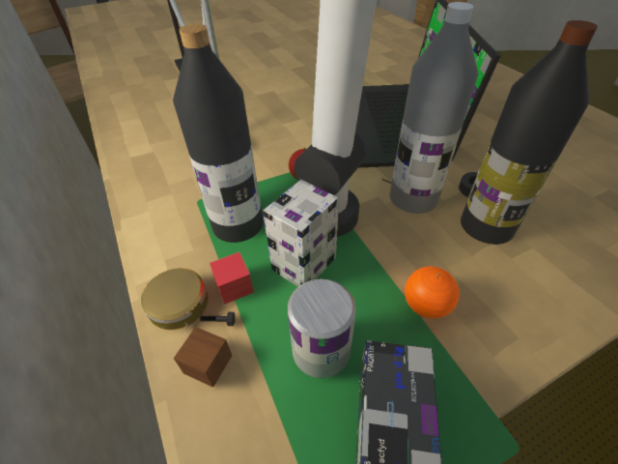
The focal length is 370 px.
1. How far is the bottle at pixel (435,113) from me, looking through this camera?
51.5 cm
2. What's the camera's distance to the can at pixel (175,299)?
50.0 cm
3. I'd like the distance from the camera to the cube at pixel (204,356).
43.4 cm
4. Can you tell me whether the spot at pixel (481,181) or the spot at pixel (227,354) is closer to the camera?
the spot at pixel (227,354)
5. Give me the depth of the spot at pixel (83,44).
122.9 cm
6. Of the two, the spot at pixel (431,444) and the spot at pixel (40,80), which one is farther back?
the spot at pixel (40,80)
